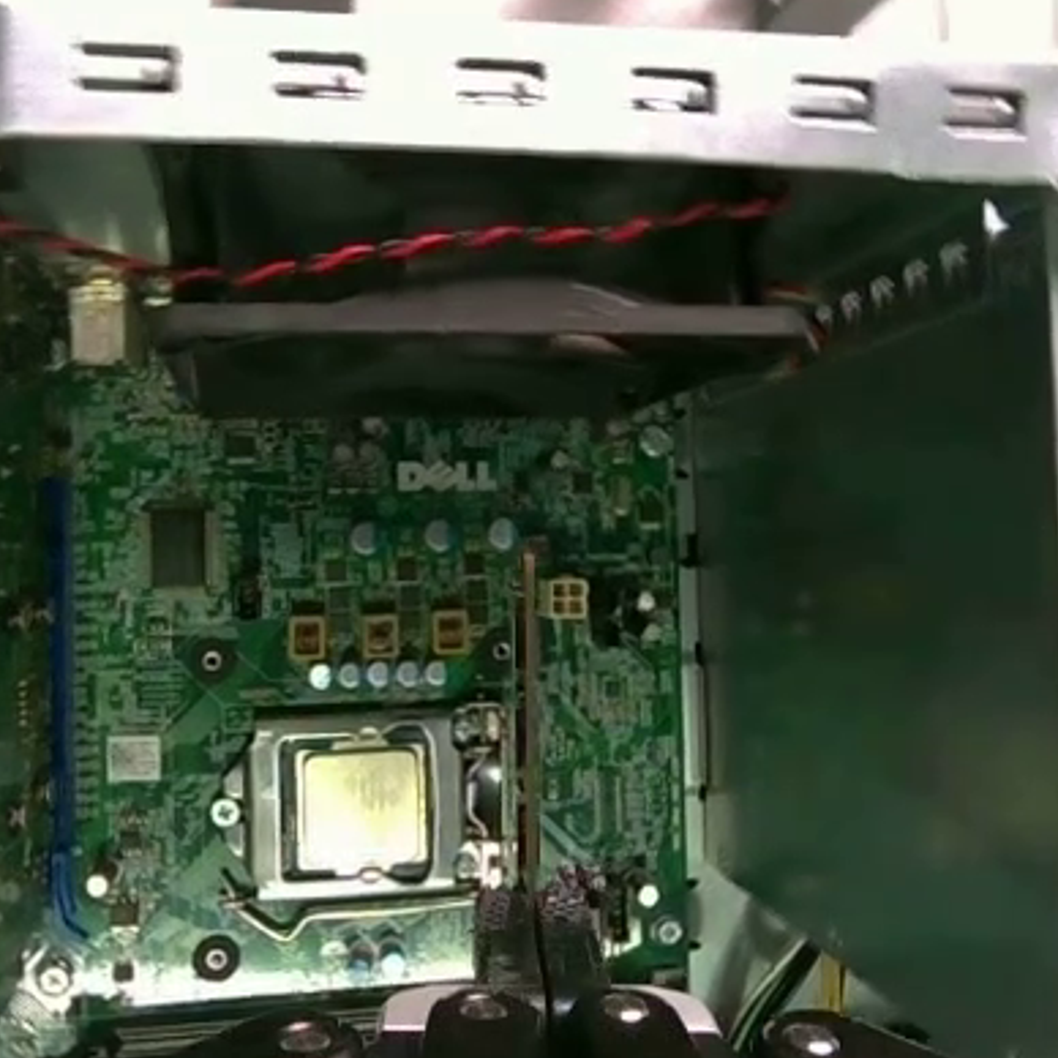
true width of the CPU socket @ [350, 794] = 5.9 cm.
